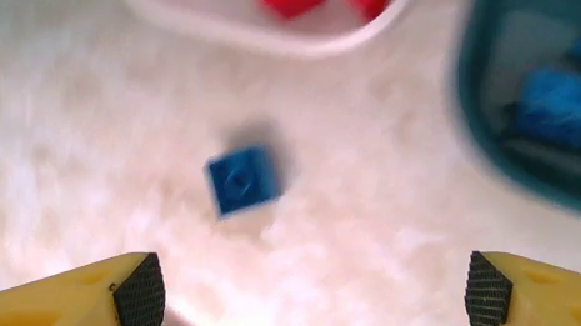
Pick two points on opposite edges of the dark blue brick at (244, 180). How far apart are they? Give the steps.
Physical size ≈ 3.0 cm
Edge pixels: (235, 151), (252, 205)
Size in the image = √((252 - 235)² + (205 - 151)²) = 57 px
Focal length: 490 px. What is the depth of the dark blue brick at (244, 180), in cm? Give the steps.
Depth = focal length · physical size / size in the image = 490 · 3.0 / 57 = 25.8 cm
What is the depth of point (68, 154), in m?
0.320
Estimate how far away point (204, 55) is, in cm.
30.4
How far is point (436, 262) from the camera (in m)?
0.257
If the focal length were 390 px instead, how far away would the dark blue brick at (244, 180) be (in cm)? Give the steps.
Depth = focal length · physical size / size in the image = 390 · 3.0 / 57 = 20.5 cm
